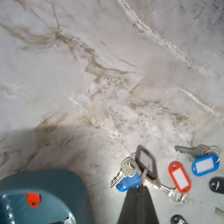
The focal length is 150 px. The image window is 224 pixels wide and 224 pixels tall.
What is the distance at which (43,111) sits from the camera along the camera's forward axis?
241 millimetres

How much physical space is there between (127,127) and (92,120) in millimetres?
52

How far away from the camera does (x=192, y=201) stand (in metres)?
0.215

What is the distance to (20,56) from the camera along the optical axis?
0.768 ft

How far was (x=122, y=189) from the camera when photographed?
22.8 cm

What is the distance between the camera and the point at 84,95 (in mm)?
223

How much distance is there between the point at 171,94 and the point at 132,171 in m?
0.122

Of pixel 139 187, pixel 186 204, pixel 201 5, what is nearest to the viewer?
pixel 139 187

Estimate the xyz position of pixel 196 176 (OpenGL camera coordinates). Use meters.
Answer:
(0.129, -0.092, -0.208)

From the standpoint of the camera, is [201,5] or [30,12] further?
[30,12]

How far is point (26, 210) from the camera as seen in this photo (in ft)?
0.895

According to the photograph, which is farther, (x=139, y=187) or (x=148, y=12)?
(x=148, y=12)

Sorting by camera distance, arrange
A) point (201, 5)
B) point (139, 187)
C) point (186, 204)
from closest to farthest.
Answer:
point (139, 187) < point (201, 5) < point (186, 204)

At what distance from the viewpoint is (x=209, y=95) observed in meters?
0.185

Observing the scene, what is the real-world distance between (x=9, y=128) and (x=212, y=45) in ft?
1.030

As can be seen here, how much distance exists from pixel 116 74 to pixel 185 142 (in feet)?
0.448

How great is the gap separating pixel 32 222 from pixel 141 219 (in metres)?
0.281

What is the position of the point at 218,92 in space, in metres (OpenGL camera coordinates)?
(0.149, 0.025, -0.182)

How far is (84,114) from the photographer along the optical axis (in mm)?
228

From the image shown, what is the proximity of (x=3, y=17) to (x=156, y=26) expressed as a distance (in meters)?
0.207

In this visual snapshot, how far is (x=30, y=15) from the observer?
222mm

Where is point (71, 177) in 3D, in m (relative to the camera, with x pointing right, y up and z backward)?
(-0.055, -0.088, -0.229)
